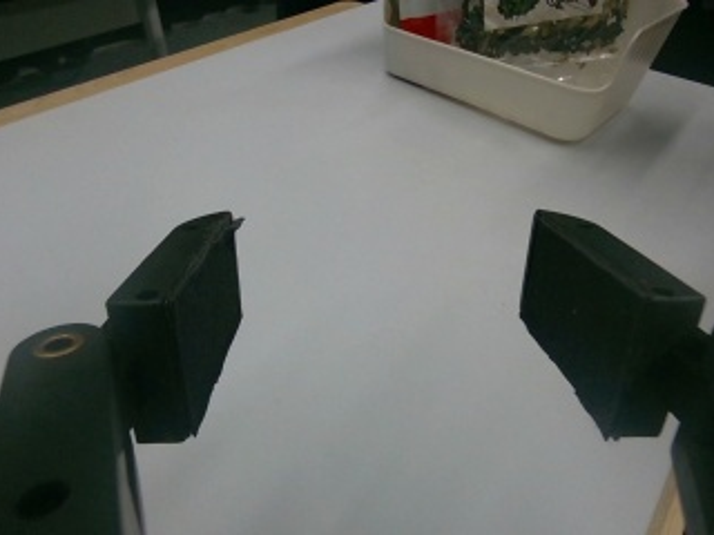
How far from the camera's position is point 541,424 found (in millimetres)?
227

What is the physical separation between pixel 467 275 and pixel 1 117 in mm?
428

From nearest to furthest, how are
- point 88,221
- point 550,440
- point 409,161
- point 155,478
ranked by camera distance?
point 155,478
point 550,440
point 88,221
point 409,161

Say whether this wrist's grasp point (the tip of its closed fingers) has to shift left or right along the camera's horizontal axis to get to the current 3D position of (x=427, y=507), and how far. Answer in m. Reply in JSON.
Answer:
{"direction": "right", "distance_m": 0.025}

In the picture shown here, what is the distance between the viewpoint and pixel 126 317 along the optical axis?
2.84 inches

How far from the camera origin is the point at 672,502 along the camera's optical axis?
0.204 metres

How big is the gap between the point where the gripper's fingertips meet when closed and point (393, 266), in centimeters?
19.0

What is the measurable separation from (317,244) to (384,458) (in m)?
0.143

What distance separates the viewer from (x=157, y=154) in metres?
0.373

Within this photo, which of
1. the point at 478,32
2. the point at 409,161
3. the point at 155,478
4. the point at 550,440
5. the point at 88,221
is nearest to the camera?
the point at 155,478

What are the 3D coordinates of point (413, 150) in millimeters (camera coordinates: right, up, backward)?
(46, 95, -393)

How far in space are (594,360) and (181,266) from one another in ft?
0.238

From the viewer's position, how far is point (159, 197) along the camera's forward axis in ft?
1.096

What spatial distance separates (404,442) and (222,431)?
0.268ft

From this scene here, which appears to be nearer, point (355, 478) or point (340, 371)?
point (355, 478)

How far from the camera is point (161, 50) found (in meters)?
1.832

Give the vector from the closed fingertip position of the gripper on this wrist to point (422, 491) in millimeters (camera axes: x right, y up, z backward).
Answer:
(24, -98, -94)

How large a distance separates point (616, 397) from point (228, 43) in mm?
628

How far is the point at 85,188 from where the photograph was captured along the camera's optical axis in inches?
13.34

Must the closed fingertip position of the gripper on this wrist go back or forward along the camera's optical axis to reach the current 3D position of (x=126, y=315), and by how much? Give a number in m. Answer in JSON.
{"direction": "back", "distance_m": 0.036}

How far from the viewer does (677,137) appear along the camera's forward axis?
425 millimetres

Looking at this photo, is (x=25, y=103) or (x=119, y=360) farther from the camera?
(x=25, y=103)

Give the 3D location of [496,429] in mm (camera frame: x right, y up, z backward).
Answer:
(64, -75, -223)

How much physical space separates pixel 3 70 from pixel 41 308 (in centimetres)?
210.8

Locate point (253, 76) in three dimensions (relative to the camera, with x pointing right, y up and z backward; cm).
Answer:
(-10.4, 19.0, -48.1)

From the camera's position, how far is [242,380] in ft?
0.769

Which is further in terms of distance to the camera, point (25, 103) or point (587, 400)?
point (25, 103)
